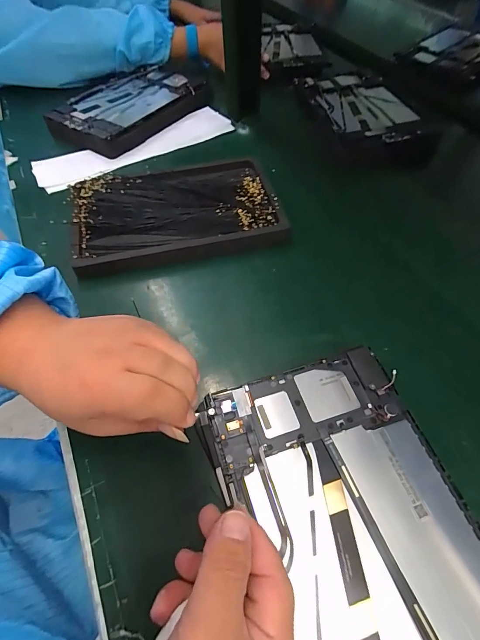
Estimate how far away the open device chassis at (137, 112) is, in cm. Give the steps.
Edge pixels: (69, 145), (201, 77)
Actual span ≈ 24.8 cm
Span in the image = √((201 - 69)² + (145 - 77)²) = 148 px
Focal length ≈ 340 px
Depth = focal length × actual span / span in the image = 340 × 24.8 / 148 = 57.0 cm
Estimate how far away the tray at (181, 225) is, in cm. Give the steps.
Edge pixels: (71, 231), (276, 196)
Actual span ≈ 25.9 cm
Span in the image = √((276 - 71)² + (231 - 196)²) = 208 px
Depth = focal length × actual span / span in the image = 340 × 25.9 / 208 = 42.3 cm
